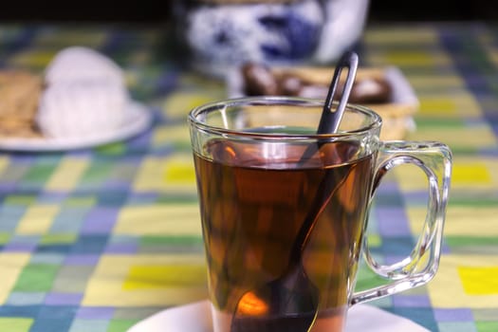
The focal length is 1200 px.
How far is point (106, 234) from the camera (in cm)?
65.1
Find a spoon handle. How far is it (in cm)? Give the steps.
Position in the image: (337, 114)
Opposite edges: (324, 133), (352, 51)
Span in pixels = sqrt((352 - 324)^2 + (133 - 51)^2) = 87 px
Real span: about 3.5 cm
Distance from the camera = focal length * real span / span in pixels = 1200 * 3.5 / 87 = 48.3 cm
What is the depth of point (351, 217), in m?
0.486
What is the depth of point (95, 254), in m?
0.624
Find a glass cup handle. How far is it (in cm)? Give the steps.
Position in the image: (433, 223)
Opposite edges: (398, 291), (427, 143)
Span in pixels = sqrt((427 - 398)^2 + (291 - 143)^2) = 151 px
Real span: about 6.3 cm
Distance from the camera = focal length * real span / span in pixels = 1200 * 6.3 / 151 = 50.1 cm
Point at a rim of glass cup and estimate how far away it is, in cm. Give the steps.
Position in the image: (279, 101)
Opposite edges: (190, 115), (381, 120)
Span in pixels = sqrt((381 - 190)^2 + (120 - 115)^2) = 191 px
Real span: about 8.1 cm
Distance from the camera = focal length * real span / span in pixels = 1200 * 8.1 / 191 = 50.9 cm
